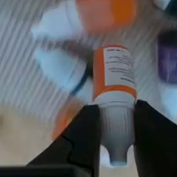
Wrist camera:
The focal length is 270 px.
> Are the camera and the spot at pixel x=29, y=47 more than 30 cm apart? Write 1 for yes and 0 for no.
0
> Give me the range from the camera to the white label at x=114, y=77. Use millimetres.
103 mm.
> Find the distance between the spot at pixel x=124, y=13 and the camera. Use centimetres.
11.0 cm.
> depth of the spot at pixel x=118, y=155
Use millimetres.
89 mm.
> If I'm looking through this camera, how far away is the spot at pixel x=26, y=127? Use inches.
6.3 in.
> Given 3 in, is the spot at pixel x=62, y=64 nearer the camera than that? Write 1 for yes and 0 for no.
0
